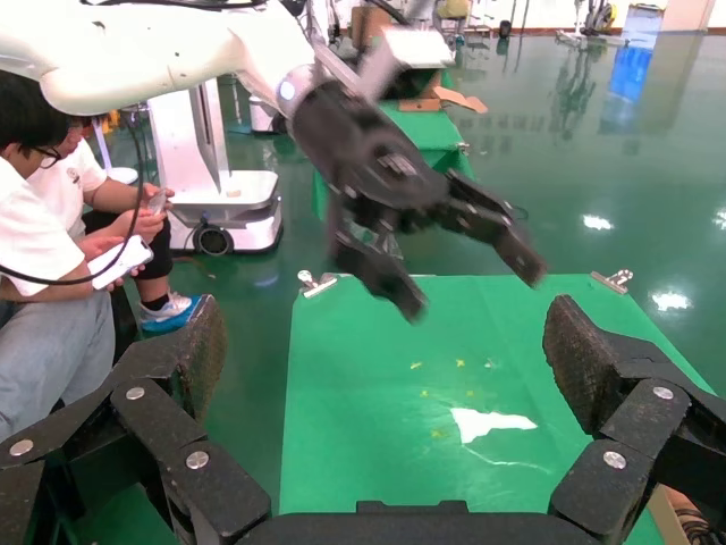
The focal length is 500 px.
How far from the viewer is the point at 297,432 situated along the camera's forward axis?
2.003 feet

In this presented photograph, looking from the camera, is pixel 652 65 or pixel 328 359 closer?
pixel 328 359

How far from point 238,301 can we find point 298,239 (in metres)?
0.507

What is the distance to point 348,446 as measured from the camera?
0.594m

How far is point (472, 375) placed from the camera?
0.694m

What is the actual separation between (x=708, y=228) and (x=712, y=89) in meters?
2.209

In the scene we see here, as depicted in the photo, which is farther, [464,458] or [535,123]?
[535,123]

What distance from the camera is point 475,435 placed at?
608 mm

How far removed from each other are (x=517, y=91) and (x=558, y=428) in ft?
10.997

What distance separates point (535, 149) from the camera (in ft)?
8.625

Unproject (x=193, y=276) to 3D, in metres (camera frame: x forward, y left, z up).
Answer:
(2.022, 0.700, -0.016)

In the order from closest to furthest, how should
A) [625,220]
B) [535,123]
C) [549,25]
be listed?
[625,220]
[535,123]
[549,25]

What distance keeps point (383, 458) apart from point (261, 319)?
50.66 inches

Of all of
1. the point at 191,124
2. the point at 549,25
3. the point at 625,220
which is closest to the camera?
the point at 191,124

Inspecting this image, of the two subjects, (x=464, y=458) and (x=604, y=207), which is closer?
(x=464, y=458)

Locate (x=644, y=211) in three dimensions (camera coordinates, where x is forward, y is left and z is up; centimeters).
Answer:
(207.7, -117.0, 25.2)

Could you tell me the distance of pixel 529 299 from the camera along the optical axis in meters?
0.842

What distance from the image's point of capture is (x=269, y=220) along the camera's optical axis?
2061 millimetres

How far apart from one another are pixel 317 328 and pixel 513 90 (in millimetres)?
3300

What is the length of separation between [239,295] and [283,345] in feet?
1.129

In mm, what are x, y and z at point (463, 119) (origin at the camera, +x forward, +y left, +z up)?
(3034, -609, 929)

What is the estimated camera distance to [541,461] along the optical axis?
0.578 m

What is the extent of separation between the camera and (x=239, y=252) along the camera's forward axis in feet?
7.117
